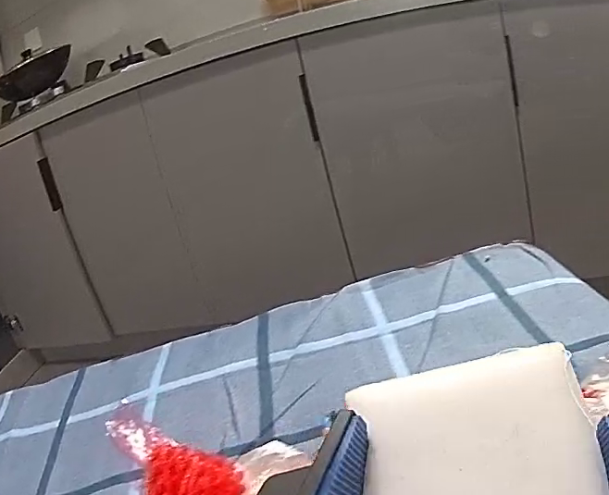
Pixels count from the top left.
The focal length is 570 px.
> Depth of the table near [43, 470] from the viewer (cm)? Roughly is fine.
I'd say 42 centimetres.
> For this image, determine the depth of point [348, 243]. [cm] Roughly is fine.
Roughly 133 centimetres from the viewpoint.
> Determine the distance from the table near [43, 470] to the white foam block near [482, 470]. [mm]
It's about 435 millimetres.
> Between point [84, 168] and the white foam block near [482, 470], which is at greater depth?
Point [84, 168] is the more distant one.
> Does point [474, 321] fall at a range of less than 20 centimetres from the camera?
no
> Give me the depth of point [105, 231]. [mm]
Around 1529 millimetres.
